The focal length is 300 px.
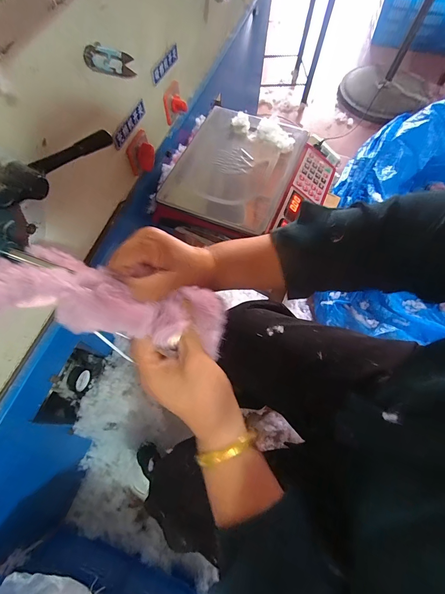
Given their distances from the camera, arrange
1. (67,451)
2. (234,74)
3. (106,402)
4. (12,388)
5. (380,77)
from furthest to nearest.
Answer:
(380,77)
(234,74)
(67,451)
(106,402)
(12,388)

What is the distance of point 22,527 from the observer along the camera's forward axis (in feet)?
2.090

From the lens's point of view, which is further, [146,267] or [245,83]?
[245,83]

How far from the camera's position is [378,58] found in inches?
62.45

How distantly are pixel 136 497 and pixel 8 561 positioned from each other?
0.302 meters

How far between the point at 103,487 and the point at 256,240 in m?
0.764

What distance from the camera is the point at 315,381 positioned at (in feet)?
1.386

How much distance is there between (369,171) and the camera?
1078 millimetres

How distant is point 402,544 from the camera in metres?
0.188

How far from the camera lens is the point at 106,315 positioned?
247mm

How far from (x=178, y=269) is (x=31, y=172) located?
205 millimetres

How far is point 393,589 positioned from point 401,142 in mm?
1320

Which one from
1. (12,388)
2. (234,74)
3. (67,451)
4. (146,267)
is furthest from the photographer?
(234,74)

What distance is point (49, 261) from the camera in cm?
29.7

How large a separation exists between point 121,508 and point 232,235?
0.742 m

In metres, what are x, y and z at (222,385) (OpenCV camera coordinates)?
(0.000, 0.080, 0.272)

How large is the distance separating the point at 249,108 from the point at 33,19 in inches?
53.58

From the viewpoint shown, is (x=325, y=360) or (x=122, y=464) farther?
(x=122, y=464)

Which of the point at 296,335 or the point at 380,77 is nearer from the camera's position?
the point at 296,335

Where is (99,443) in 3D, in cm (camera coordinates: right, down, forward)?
(-29.9, 35.7, 72.8)

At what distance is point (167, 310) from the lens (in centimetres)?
26.5

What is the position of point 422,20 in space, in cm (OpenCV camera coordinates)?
(102.2, -141.6, 153.0)

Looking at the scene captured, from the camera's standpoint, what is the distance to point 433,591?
0.161 metres
